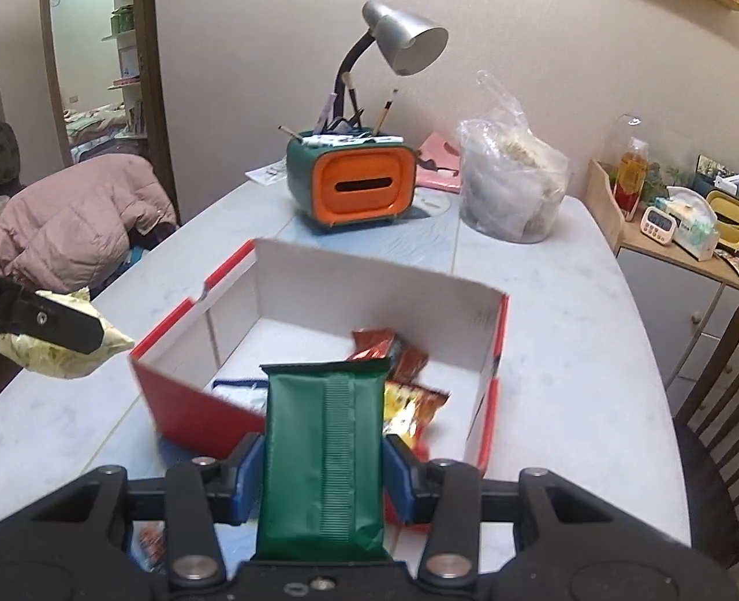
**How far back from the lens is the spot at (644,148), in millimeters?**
746 mm or so.

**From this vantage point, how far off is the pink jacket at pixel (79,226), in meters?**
Roughly 0.883 m from the viewpoint.

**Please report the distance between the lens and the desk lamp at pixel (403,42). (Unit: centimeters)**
68.9 cm.

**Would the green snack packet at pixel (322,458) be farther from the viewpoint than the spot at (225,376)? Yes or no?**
no

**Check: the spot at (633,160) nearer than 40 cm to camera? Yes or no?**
no

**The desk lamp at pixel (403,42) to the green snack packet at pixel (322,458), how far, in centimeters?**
The distance is about 77.5 cm.

